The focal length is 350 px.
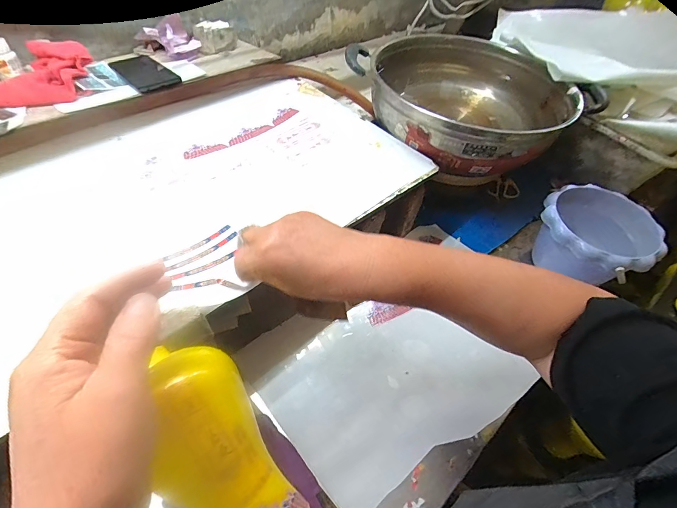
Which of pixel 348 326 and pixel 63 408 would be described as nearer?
pixel 63 408

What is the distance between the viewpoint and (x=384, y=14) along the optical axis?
1.140 metres

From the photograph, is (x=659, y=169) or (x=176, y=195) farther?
(x=659, y=169)

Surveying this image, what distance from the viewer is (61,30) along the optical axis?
63.2 centimetres

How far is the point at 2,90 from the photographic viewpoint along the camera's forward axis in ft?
1.785

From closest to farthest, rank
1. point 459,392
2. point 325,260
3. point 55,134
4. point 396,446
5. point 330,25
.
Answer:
point 325,260, point 396,446, point 459,392, point 55,134, point 330,25

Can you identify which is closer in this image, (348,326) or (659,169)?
(348,326)

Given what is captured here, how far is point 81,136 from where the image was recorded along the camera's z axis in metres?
0.513

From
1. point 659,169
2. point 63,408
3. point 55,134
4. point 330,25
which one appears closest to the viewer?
point 63,408

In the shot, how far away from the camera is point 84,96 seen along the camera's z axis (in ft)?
1.835

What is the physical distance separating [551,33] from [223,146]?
0.796 metres

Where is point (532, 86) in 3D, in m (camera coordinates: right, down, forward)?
(0.341, -0.295, 0.620)

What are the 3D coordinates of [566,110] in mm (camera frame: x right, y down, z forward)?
(365, -229, 564)

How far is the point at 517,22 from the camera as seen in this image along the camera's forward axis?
0.813m

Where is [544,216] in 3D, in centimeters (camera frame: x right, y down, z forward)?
(30.5, -5.5, 52.0)

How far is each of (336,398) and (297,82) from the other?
55.0cm

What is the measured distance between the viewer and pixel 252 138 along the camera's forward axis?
1.756ft

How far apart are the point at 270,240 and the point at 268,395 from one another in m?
0.228

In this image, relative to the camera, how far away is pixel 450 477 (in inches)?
15.28

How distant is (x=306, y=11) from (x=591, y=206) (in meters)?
0.828

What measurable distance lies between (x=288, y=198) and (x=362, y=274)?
0.731 feet

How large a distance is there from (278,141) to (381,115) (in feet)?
0.566

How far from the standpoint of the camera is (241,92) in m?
0.609
